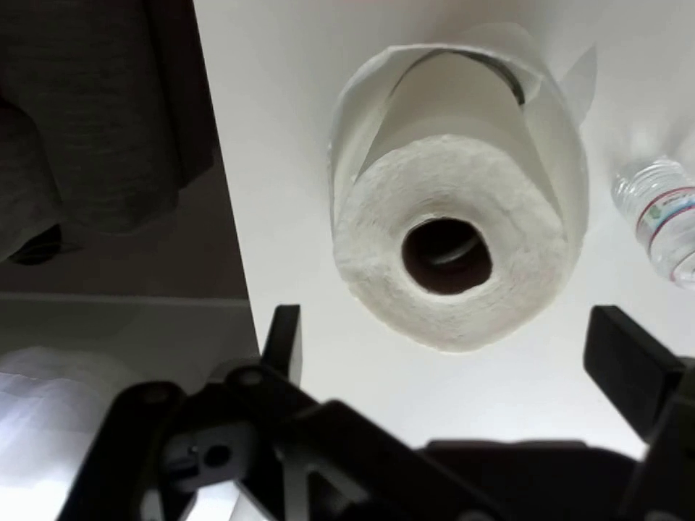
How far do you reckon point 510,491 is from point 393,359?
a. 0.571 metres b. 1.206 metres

a.

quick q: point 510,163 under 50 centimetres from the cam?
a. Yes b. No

a.

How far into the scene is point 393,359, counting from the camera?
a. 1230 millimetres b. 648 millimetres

b.

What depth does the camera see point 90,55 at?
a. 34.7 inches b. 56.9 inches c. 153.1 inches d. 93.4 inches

a.

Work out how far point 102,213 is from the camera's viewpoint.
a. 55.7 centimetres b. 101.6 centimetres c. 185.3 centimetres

b.

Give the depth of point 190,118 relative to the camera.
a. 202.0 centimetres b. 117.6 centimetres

b.

